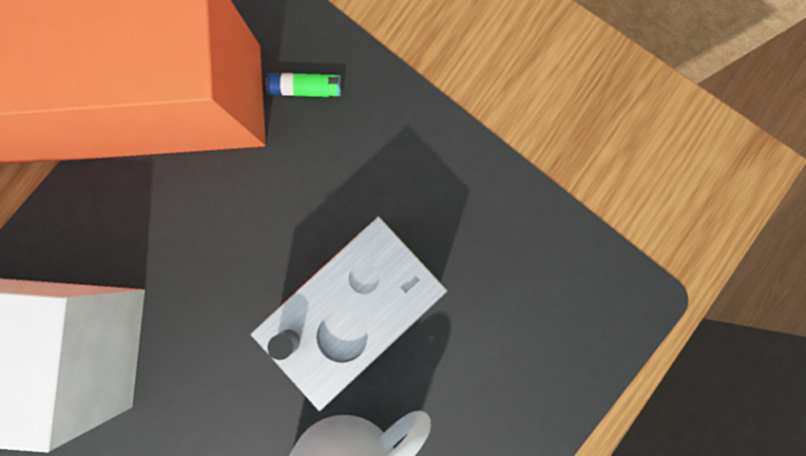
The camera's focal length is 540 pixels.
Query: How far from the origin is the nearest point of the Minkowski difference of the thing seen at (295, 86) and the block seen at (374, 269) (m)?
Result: 0.093 metres.
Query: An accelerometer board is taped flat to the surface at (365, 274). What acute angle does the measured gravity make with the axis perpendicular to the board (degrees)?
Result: 0 degrees.
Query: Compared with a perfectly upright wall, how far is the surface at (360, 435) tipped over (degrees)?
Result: 0 degrees.
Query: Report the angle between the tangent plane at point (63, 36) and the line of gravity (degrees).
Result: 90 degrees.
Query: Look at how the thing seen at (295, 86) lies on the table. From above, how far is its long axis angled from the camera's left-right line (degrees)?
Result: 2 degrees.
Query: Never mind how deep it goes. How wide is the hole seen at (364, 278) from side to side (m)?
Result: 0.017 metres.
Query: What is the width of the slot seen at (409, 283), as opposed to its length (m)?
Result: 0.005 metres.
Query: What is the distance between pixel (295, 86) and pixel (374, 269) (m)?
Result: 0.144 metres.
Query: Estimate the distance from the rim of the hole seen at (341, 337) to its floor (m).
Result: 0.012 metres.
